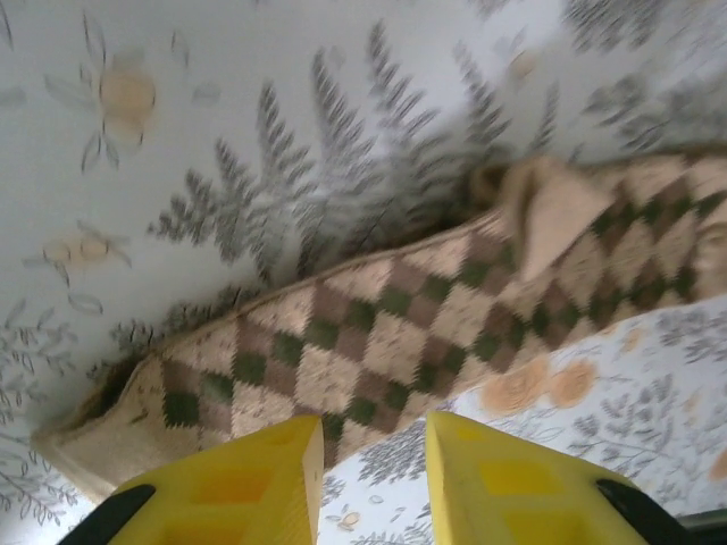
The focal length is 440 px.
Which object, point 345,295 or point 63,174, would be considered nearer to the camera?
point 63,174

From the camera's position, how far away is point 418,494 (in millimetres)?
216

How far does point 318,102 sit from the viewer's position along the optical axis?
0.435 feet

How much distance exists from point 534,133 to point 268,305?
116 millimetres

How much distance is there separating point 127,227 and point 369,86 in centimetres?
8.3

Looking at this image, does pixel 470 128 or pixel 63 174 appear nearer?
pixel 63 174

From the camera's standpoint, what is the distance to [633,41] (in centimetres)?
16.7

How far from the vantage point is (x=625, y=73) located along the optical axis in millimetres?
171

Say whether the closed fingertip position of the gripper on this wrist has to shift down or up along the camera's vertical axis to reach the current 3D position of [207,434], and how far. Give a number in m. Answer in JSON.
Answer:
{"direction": "down", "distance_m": 0.021}

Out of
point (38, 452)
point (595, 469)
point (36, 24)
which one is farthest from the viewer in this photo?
point (38, 452)

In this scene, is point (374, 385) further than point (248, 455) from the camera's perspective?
Yes

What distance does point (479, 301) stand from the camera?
16.4 centimetres

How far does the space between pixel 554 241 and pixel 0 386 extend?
7.01 inches

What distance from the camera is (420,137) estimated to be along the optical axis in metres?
0.15

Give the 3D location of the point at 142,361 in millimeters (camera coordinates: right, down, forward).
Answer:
(-66, 26, 130)

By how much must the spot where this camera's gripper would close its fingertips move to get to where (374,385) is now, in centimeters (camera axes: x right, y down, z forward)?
(0.1, 0.7, 7.1)

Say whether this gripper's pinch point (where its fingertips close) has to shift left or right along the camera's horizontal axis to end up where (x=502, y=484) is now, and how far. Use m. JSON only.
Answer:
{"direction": "right", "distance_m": 0.021}

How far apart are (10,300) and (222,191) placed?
0.07 meters

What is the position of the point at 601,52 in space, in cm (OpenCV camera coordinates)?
(8.7, -8.2, 16.4)

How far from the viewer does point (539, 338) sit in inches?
7.35

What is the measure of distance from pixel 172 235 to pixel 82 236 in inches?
0.91

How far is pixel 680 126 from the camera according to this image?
193mm

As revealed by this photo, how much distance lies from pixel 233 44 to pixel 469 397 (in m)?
0.17

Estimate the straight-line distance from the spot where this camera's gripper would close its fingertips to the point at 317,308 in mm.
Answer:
57

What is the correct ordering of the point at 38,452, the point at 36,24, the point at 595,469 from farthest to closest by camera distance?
the point at 38,452
the point at 36,24
the point at 595,469

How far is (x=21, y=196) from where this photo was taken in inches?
4.47

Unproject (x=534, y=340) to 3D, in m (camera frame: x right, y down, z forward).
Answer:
(0.070, 0.028, 0.186)
